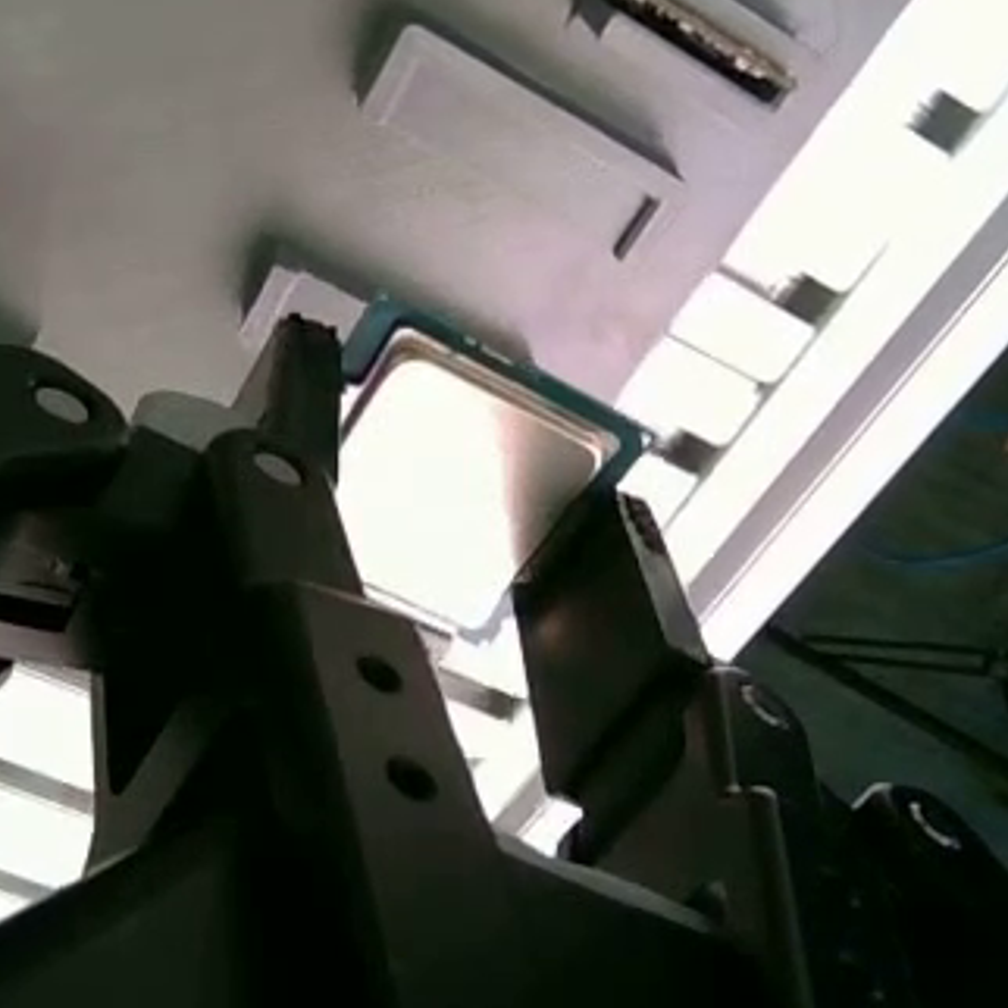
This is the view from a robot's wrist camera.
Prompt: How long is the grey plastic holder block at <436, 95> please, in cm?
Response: Maybe 5.6 cm.

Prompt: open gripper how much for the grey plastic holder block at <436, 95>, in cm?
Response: Around 1.5 cm, I'd say.

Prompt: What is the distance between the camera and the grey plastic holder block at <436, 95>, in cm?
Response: The depth is 20.8 cm.

